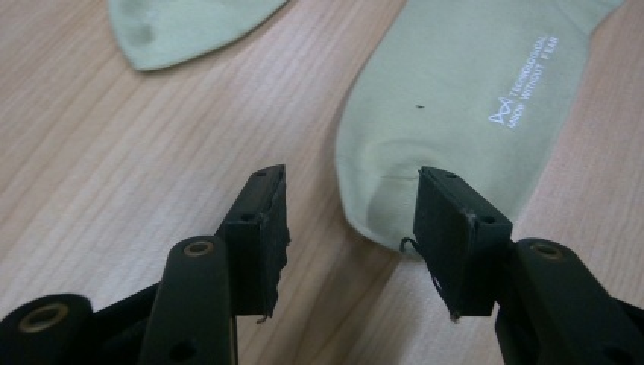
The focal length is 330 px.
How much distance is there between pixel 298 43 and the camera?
0.461 feet

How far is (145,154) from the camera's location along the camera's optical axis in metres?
0.127

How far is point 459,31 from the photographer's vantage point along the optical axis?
14.1 cm

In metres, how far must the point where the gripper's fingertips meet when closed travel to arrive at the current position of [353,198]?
0.007

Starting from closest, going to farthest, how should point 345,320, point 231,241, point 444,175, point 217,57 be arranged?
point 231,241, point 444,175, point 345,320, point 217,57

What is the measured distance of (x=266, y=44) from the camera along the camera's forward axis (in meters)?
0.140

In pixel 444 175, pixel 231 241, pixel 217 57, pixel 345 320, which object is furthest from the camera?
pixel 217 57

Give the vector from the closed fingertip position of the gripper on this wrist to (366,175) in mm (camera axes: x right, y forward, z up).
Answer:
(7, 10, 10)

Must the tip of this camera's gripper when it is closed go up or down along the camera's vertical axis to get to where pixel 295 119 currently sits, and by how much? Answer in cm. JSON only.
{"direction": "up", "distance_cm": 3.3}

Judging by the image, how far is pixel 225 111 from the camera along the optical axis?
13.2cm

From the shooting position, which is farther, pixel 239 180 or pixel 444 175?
pixel 239 180

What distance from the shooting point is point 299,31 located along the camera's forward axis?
14.2 centimetres

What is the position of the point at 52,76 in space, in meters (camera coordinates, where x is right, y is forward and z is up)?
(-0.110, 0.133, 0.043)

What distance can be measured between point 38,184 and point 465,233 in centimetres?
14.8

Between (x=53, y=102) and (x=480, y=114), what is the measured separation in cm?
17.1

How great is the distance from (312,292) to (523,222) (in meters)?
0.083

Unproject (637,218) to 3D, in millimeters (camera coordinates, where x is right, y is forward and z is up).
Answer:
(120, 125, -13)

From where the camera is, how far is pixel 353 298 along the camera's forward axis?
115 mm

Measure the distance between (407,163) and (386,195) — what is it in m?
0.016

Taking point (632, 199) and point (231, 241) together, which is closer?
point (231, 241)

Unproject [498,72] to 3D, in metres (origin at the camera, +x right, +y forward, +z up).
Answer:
(0.074, 0.137, 0.046)

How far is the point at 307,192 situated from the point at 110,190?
7.4 cm

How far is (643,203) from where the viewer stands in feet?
0.414

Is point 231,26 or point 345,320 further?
point 231,26

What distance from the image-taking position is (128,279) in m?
0.116

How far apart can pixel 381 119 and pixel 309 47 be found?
45 millimetres

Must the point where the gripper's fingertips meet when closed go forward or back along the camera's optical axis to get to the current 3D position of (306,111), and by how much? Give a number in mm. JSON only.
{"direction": "forward", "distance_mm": 19}
